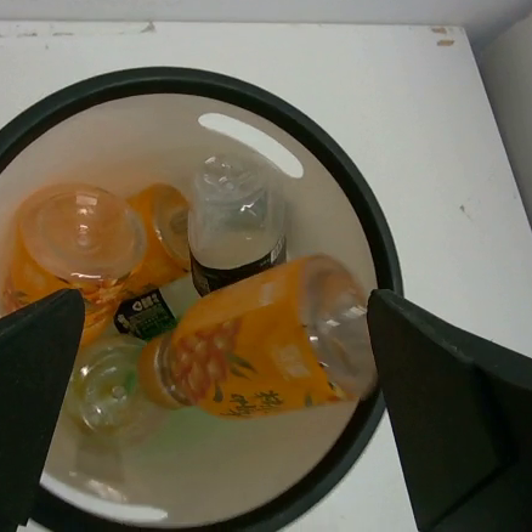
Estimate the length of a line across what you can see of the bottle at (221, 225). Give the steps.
Physical size ≈ 5.1 cm
Opposite edges: (188, 225), (283, 225)
Size in the image = 283 - 188 = 95 px
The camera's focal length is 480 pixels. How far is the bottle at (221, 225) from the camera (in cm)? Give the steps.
Depth = focal length · physical size / size in the image = 480 · 5.1 / 95 = 25.8 cm
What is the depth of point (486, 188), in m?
0.605
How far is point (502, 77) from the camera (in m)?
0.677
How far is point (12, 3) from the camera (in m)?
0.418
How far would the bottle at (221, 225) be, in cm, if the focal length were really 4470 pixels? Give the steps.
Depth = focal length · physical size / size in the image = 4470 · 5.1 / 95 = 240.0 cm
